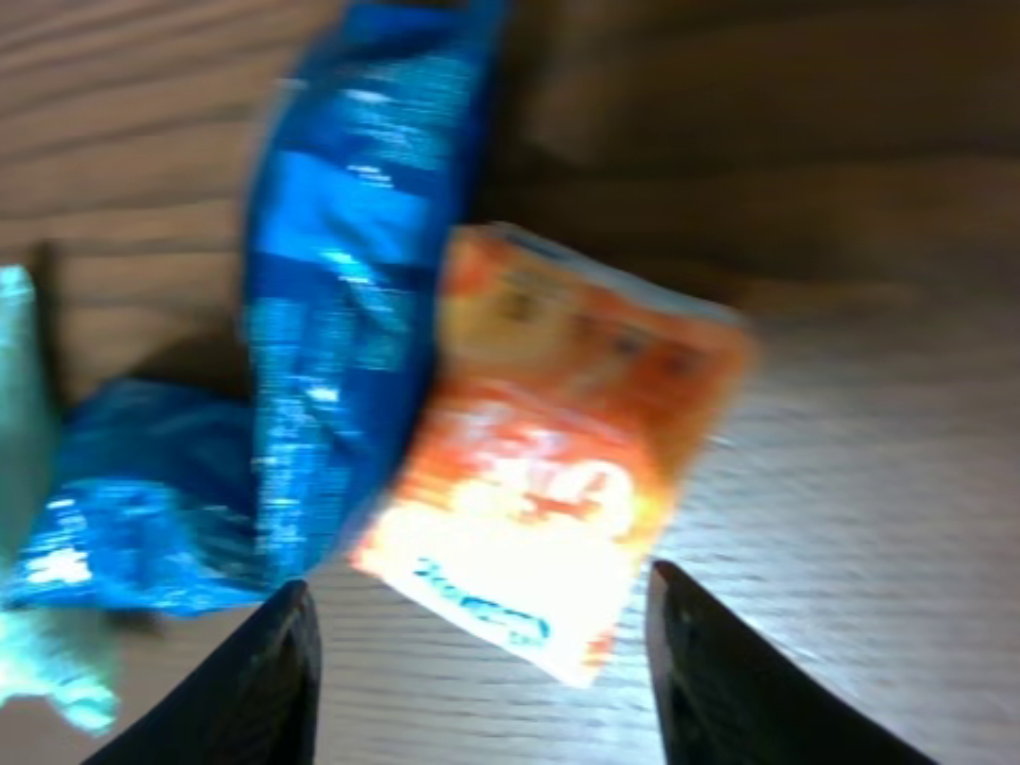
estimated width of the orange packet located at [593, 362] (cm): 4
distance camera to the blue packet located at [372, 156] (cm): 11
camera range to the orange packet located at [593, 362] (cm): 11
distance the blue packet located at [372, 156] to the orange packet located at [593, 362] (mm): 48
